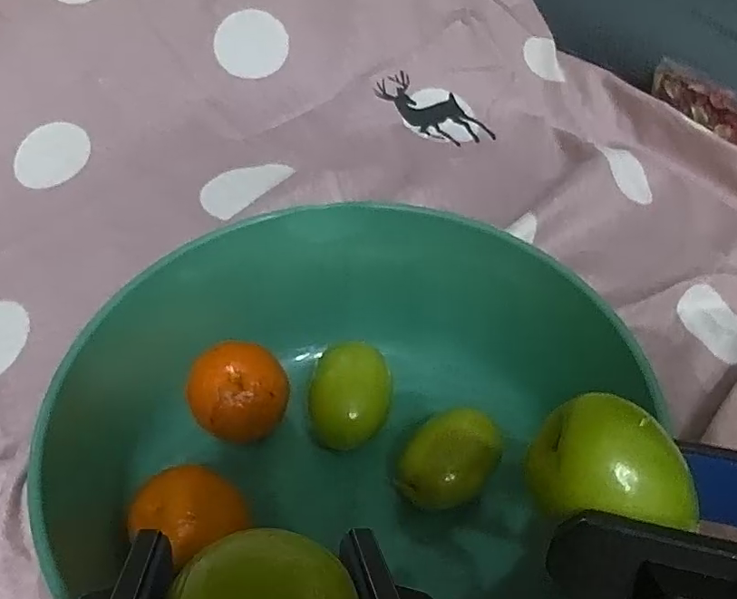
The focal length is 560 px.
From where the picture was taken, the spot at (650, 544) is about 84 millimetres away.
Measured from the camera, the spot at (306, 11) is 468 millimetres away.
In the comparison between the spot at (606, 247) and the spot at (543, 53), the closer to the camera is the spot at (606, 247).
The spot at (3, 72) has a depth from the camera of 391 millimetres.
The depth of the spot at (187, 518) is 170 millimetres.
